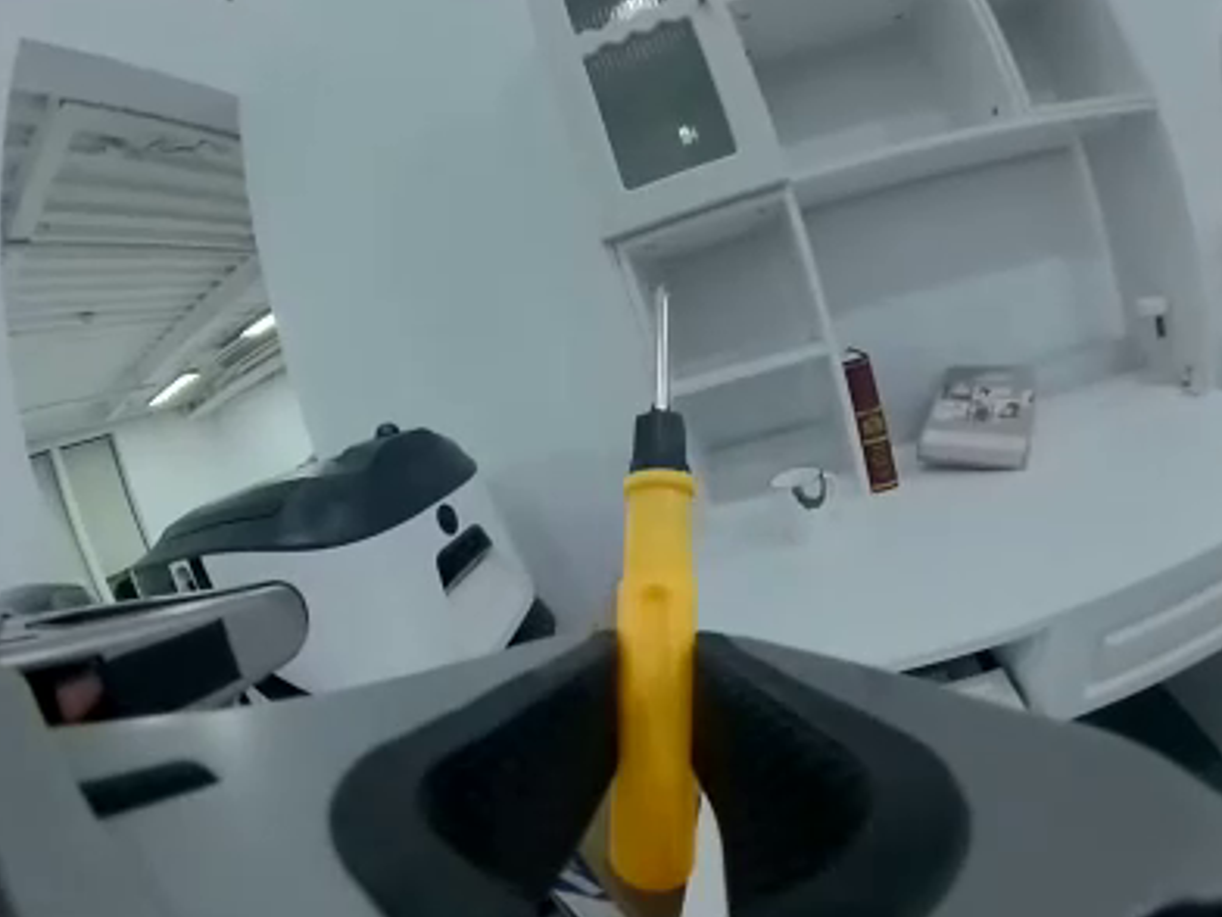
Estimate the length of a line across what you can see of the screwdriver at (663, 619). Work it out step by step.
Actual size ~ 1.9 cm
Edges: (615, 619), (696, 619)
Size in pixels = 696 - 615 = 81 px
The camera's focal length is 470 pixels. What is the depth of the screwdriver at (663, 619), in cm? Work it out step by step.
Distance from the camera = focal length * actual size / size in pixels = 470 * 1.9 / 81 = 11.0 cm
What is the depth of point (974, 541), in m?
0.499
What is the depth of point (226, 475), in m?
4.098
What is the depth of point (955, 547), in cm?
50.2
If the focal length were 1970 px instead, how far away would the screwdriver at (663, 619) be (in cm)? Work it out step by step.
Distance from the camera = focal length * actual size / size in pixels = 1970 * 1.9 / 81 = 46.2 cm
